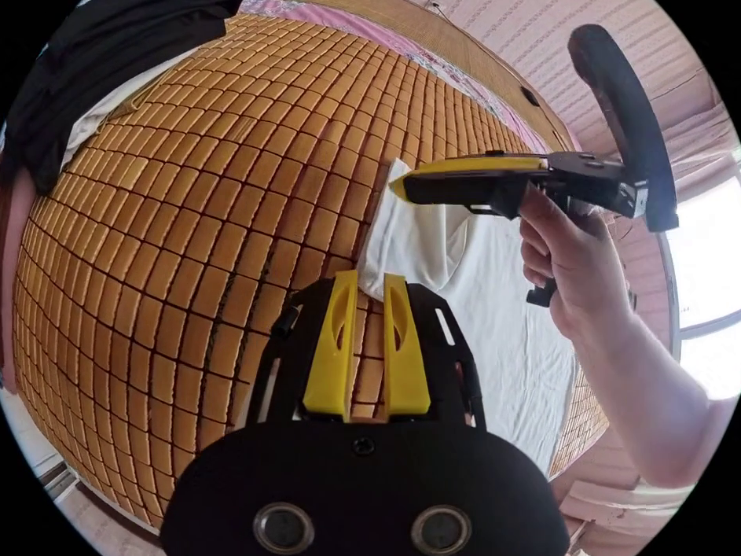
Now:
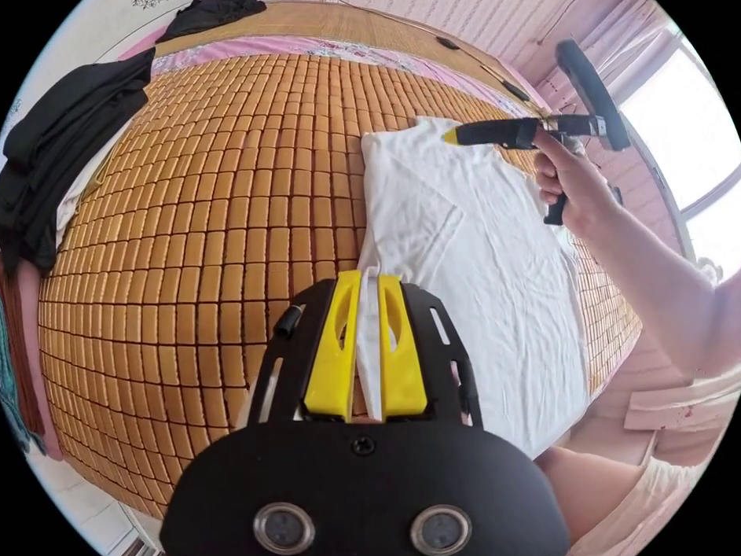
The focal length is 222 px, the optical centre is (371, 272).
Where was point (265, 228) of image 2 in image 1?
[324, 252]
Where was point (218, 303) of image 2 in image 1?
[244, 330]
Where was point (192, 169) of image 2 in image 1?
[252, 138]
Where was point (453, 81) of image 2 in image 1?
[529, 140]
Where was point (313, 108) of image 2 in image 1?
[405, 122]
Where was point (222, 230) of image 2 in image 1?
[271, 236]
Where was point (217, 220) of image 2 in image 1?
[267, 220]
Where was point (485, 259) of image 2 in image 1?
[517, 344]
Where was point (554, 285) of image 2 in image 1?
[559, 377]
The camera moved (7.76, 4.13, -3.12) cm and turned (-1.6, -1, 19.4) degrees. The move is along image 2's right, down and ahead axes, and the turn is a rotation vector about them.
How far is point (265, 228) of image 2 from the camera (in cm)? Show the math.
In image 1: (324, 252)
Lens distortion: too large to triangulate
Estimated depth ≈ 23.5 cm
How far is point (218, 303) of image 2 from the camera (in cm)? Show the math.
In image 1: (244, 330)
Lens distortion: too large to triangulate
Estimated depth ≈ 19.5 cm
